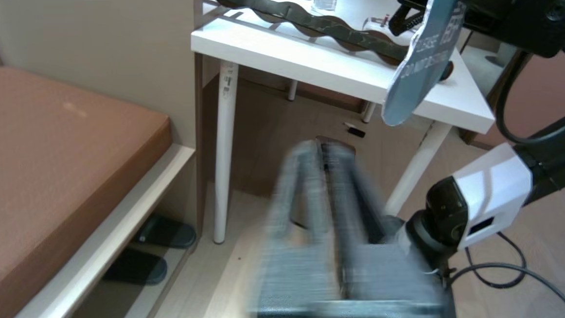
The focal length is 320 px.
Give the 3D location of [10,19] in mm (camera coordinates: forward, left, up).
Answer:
(690, 576, 297)

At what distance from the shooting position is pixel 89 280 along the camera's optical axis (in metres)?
0.51

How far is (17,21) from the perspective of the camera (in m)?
0.69

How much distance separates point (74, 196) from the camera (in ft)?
1.70

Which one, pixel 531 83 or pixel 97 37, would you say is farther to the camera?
pixel 531 83

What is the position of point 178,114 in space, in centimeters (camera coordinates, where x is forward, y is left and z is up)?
(73.7, 23.8, 10.2)

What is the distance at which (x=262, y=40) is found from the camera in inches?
24.99

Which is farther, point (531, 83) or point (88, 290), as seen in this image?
point (531, 83)

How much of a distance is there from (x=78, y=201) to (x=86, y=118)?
0.23m

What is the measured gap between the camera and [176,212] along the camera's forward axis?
97.0 cm

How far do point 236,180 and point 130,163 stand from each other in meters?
0.69

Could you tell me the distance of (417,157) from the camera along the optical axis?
2.280ft

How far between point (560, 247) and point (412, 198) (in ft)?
2.37

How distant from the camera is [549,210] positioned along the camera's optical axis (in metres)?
1.58

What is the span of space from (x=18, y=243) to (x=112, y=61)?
412 mm

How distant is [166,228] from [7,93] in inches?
19.71

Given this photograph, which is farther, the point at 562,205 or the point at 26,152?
the point at 562,205

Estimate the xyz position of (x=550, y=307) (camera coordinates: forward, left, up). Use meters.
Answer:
(1.132, -1.004, -0.557)

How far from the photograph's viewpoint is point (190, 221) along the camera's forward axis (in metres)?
0.99

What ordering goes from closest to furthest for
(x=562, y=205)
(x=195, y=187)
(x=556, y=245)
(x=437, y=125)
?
(x=437, y=125)
(x=195, y=187)
(x=556, y=245)
(x=562, y=205)

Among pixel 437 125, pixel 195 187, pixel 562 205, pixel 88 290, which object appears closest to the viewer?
pixel 88 290

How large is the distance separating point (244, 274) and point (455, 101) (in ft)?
2.54

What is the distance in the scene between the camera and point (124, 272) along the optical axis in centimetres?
84.1
